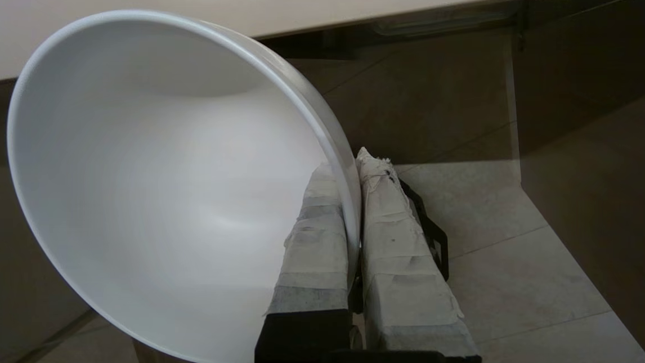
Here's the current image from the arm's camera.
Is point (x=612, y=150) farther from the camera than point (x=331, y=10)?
yes

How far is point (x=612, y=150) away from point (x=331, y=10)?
approximately 450 mm

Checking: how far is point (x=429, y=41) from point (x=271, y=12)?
approximately 933 mm

